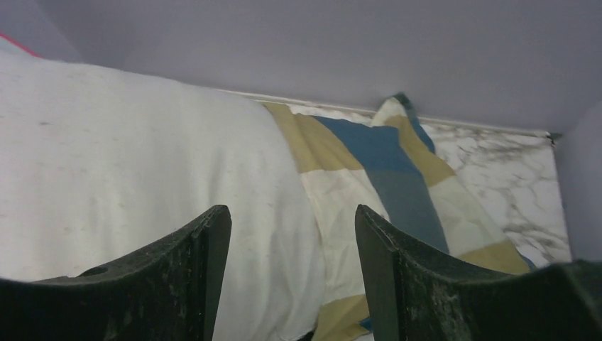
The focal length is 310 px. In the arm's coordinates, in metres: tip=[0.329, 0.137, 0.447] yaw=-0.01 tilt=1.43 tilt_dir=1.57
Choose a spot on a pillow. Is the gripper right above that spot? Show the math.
Pillow: at (142, 156)
Spot straight below the gripper: (310, 281)
Error right in the image ≈ -0.114 m
Error up in the image ≈ 0.063 m
Image right, in the arm's axes = (cos(yaw), sin(yaw)) = (cos(-0.01), sin(-0.01)) = (1.000, -0.010)
Image up, in the arm's axes = (-sin(yaw), cos(yaw)) = (0.010, 1.000)
Move = error right · image right + error up · image up = -0.114 · (1.000, -0.010) + 0.063 · (0.010, 1.000) = (-0.113, 0.064) m
New position = tip + move = (0.329, 0.137) + (-0.113, 0.064) = (0.216, 0.201) m
Length of the move = √((-0.113)² + 0.064²) = 0.130 m
Lined up (within 0.02 m)? 0.130 ≥ 0.02, so no
